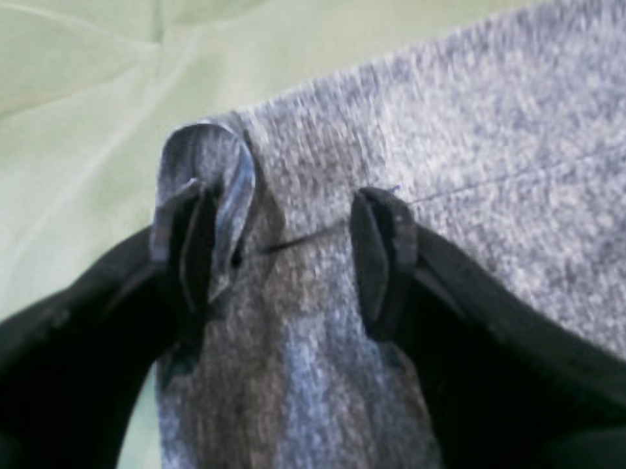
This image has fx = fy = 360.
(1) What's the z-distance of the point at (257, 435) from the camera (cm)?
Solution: Somewhere near 10 cm.
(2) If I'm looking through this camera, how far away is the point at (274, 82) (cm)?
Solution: Roughly 14 cm.
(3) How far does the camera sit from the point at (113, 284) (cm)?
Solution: I'd estimate 7 cm.
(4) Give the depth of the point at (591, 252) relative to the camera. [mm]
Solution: Roughly 109 mm.
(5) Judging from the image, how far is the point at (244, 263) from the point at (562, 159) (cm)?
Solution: They're about 11 cm apart.
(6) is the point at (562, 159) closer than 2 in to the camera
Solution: no
